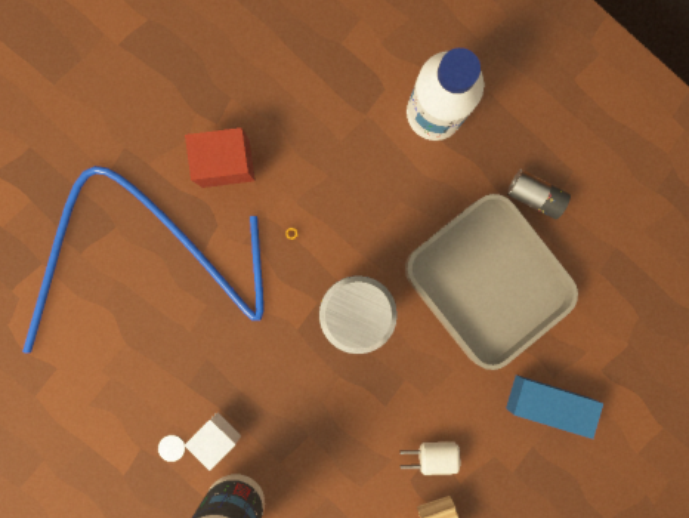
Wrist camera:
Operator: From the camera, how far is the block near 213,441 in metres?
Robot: 0.500m
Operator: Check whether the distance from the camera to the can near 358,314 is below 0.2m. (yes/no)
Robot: No
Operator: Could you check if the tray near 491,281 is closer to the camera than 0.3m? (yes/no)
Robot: No
